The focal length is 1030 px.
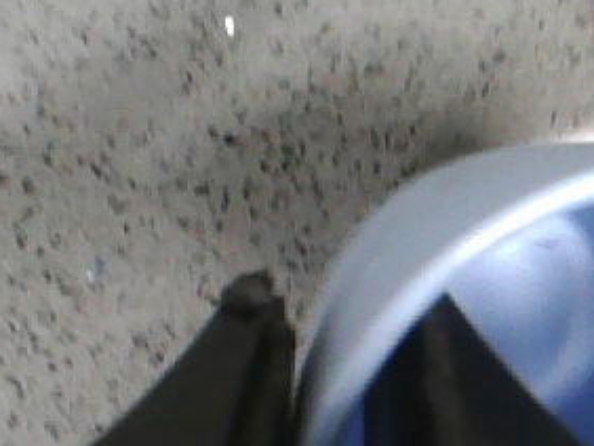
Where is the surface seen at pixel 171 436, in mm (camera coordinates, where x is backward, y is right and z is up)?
(-85, -10, -17)

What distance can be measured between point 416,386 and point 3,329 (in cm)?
12.3

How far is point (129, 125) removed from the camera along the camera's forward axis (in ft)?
0.674

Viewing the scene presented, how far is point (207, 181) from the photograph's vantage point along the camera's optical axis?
0.676 ft

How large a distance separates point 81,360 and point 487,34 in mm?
104

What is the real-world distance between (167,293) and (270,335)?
0.098 meters

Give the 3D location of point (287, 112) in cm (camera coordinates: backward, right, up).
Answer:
(-20.7, -0.2, 2.2)

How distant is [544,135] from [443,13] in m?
0.033

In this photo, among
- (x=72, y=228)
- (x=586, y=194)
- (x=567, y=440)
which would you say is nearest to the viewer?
(x=567, y=440)

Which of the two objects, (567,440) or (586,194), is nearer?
(567,440)

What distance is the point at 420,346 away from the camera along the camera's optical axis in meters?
0.103

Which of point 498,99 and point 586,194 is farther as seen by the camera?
point 498,99

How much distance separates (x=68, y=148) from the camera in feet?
0.671

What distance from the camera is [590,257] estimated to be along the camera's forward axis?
0.185 metres

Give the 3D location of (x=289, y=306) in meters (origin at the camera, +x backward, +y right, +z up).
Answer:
(-0.206, -0.001, -0.016)

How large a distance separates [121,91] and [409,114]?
58mm

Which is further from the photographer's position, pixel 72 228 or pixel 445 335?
pixel 72 228

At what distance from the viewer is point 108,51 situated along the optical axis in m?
0.206

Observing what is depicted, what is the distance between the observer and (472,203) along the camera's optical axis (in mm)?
124

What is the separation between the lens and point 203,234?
0.205 metres

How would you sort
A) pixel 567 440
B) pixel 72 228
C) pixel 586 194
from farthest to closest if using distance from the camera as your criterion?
pixel 72 228 → pixel 586 194 → pixel 567 440

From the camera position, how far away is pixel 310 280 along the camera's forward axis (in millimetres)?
207
